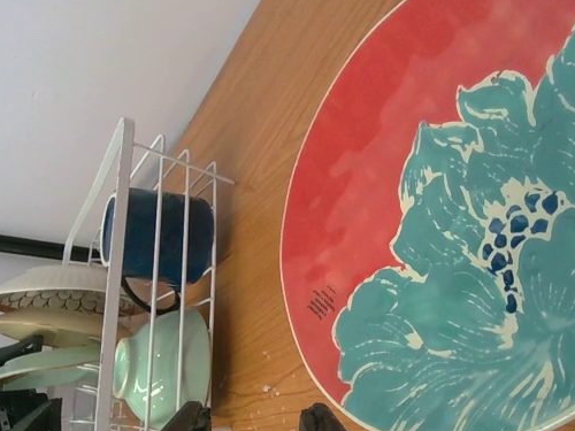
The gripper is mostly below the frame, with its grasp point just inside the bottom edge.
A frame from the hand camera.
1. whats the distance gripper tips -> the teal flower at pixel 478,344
5 inches
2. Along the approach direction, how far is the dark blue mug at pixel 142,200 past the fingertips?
12 inches
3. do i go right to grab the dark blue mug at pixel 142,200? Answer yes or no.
No
